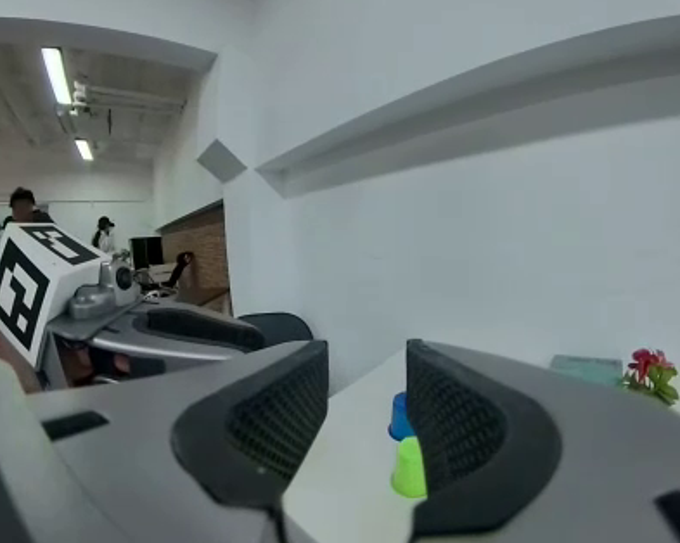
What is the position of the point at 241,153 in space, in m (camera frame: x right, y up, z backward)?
(-0.483, 0.546, -1.135)

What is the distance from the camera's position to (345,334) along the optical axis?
3.645 ft

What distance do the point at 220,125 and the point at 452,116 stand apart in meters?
1.029

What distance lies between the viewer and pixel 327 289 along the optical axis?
3.760ft

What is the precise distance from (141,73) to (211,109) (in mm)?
2349

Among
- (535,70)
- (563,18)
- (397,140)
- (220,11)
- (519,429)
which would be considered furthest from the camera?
(220,11)

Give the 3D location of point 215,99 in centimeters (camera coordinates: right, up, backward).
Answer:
(-64.5, 82.0, -106.9)

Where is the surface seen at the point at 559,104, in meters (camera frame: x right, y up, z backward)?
(0.506, 0.362, -0.400)

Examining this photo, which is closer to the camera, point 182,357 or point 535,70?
point 182,357

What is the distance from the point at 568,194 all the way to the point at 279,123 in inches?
40.76

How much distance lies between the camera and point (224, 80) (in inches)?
40.79

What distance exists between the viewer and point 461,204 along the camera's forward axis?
648mm

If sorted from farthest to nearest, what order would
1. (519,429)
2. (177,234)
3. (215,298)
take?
(177,234), (215,298), (519,429)

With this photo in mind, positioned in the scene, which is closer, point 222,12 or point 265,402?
point 265,402

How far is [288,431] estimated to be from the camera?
92mm

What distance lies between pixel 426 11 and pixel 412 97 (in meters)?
0.237

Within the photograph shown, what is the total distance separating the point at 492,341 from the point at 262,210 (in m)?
1.101

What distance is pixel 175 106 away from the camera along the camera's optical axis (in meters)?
2.656

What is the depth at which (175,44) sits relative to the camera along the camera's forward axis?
898 mm

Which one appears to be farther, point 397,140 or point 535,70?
point 397,140

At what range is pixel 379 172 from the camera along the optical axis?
32.62 inches

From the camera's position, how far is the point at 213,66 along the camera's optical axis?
1101mm

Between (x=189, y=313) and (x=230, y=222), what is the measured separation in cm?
131.8
